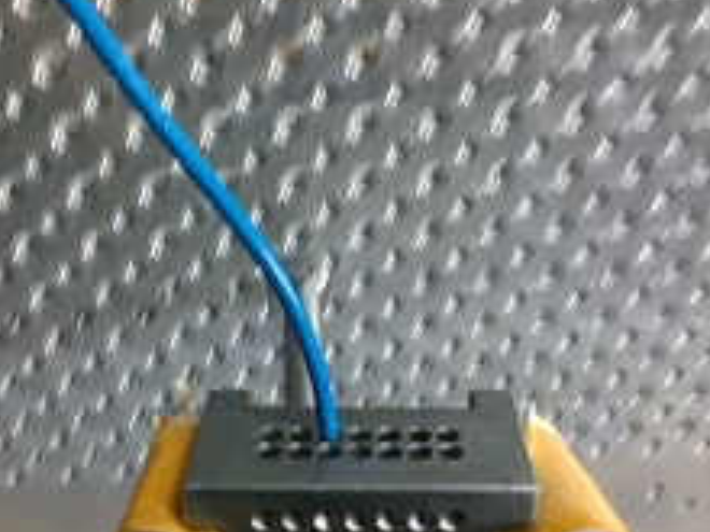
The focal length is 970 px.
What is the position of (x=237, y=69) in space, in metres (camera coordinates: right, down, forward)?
(-0.031, -0.051, 0.256)

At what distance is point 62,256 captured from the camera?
0.293 m

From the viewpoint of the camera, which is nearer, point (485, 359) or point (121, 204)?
point (121, 204)

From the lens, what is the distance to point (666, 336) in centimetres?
33.3

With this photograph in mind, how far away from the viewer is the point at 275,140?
0.271 m

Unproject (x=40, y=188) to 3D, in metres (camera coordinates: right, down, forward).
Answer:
(-0.089, -0.022, 0.277)

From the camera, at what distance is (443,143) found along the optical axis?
0.906 feet

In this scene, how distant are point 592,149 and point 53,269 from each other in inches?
6.46

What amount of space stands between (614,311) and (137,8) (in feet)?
0.594

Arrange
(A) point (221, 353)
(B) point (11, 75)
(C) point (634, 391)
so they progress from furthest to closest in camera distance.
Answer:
(C) point (634, 391), (A) point (221, 353), (B) point (11, 75)

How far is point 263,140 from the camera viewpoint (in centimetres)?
27.2

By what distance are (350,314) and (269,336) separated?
0.093 feet

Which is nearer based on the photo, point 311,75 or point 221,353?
point 311,75

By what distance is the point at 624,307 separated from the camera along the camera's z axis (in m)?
0.323

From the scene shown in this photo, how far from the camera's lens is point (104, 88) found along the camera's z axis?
258mm

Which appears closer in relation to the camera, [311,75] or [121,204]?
[311,75]

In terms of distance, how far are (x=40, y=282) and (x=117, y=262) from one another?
26mm

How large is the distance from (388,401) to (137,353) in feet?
0.296

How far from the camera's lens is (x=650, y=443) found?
1.229 ft

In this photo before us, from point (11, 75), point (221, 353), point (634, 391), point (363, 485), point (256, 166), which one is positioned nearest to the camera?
point (363, 485)

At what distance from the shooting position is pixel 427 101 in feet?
0.876

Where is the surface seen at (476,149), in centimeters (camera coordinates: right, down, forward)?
(3.4, -3.3, 27.9)

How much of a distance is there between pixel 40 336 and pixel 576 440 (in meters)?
0.199
